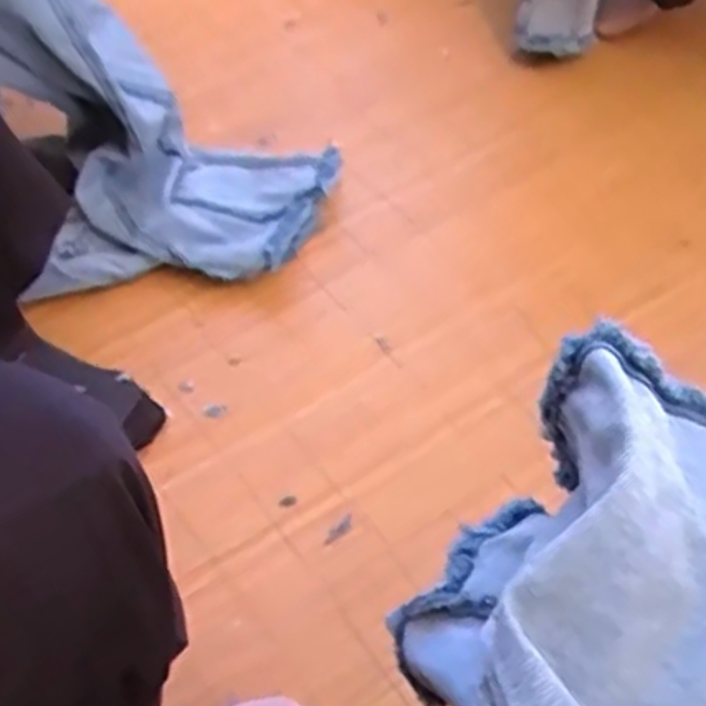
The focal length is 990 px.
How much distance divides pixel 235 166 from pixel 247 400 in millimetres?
349

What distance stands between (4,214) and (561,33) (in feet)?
2.312

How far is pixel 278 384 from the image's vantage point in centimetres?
93.7

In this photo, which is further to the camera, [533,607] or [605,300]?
[605,300]

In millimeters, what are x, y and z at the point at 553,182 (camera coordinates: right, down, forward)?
(210, -176, 1112)

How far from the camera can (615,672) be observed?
36.3 cm

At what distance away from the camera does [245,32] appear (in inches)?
55.61

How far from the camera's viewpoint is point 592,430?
0.435 metres

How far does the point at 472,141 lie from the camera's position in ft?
3.929

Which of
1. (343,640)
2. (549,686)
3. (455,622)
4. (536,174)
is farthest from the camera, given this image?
(536,174)

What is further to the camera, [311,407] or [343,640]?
[311,407]

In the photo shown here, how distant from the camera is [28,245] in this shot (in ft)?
4.278

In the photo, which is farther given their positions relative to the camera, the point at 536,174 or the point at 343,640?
the point at 536,174

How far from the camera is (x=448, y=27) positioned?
1.399 metres

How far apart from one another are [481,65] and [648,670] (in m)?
1.058

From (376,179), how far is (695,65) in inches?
16.21

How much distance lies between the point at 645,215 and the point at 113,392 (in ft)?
1.828

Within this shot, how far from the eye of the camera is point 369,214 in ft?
3.700

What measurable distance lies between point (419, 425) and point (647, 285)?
270 mm

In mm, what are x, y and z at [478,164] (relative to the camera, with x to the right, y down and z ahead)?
(137, -205, 1161)

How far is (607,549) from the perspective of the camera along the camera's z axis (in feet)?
1.196

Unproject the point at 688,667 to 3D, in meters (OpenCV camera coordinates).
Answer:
(0.125, 0.118, 0.368)

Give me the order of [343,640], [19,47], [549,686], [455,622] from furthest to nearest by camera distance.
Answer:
[19,47] > [343,640] > [455,622] > [549,686]
